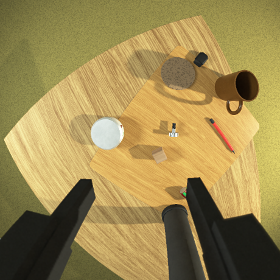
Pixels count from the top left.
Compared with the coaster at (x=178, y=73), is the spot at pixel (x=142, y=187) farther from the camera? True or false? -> true
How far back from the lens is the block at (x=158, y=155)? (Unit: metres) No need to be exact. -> 0.38 metres
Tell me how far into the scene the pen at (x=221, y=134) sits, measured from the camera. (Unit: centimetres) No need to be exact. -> 38 centimetres
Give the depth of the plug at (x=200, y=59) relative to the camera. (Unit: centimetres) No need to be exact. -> 33 centimetres
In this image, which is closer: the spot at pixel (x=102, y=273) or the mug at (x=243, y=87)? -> the mug at (x=243, y=87)
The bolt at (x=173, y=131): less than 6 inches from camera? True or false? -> false
